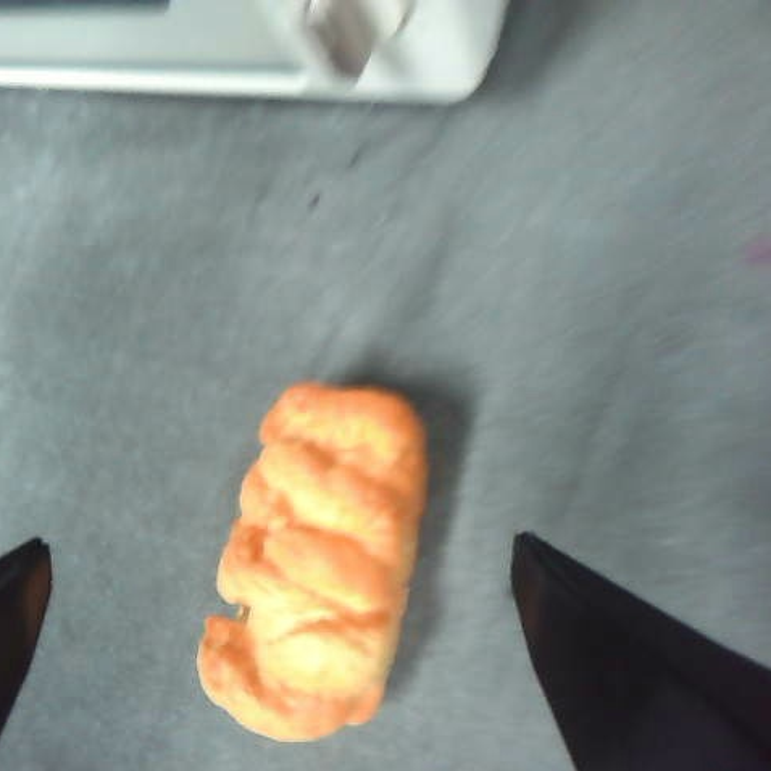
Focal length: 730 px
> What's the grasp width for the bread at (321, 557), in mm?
approximately 56 millimetres
